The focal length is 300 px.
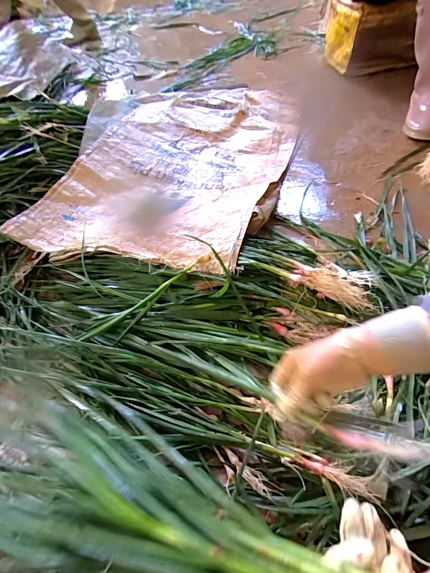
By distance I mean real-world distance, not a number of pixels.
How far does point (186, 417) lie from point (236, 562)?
249 millimetres

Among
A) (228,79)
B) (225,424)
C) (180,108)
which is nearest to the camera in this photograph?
(225,424)

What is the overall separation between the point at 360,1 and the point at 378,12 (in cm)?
7.2

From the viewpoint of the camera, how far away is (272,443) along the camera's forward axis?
0.43 meters

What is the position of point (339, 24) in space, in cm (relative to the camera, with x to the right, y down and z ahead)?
(45.8, -95.8, 111.6)

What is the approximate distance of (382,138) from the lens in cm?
90.4

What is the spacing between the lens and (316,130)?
952 mm

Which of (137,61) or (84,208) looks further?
(137,61)

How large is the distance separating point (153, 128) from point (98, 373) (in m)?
0.81

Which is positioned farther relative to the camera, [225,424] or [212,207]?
[212,207]

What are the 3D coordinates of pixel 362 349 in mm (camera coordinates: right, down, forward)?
(153, 66, 306)

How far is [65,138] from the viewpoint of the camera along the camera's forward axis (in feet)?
2.74

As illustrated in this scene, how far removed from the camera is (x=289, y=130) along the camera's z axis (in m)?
0.96

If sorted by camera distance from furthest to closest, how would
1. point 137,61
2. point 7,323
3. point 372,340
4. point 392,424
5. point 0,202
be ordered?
point 137,61, point 0,202, point 7,323, point 392,424, point 372,340

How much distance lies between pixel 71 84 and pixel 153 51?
2.019 ft

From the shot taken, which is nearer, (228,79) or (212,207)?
(212,207)

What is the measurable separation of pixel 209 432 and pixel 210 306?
20.6 centimetres

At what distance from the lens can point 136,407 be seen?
0.46 metres

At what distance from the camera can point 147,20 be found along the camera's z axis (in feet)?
7.07

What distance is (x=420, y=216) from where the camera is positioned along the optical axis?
27.55 inches

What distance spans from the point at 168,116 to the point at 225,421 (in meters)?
0.96

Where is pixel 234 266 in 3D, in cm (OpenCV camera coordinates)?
(3.4, -3.4, 51.4)

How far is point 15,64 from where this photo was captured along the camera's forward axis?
1410 millimetres
